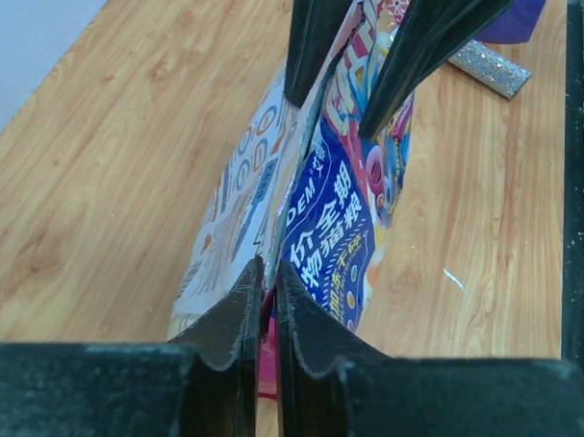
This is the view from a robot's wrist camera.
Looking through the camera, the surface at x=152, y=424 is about 0.029m away.
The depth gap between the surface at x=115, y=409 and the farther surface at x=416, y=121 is 0.528m.
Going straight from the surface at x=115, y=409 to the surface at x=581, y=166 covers 0.642m.
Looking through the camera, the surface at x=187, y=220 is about 0.478m away.
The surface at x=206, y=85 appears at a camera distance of 0.576m.
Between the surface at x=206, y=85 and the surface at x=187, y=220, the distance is 0.212m.
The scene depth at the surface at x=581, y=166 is 0.541m.
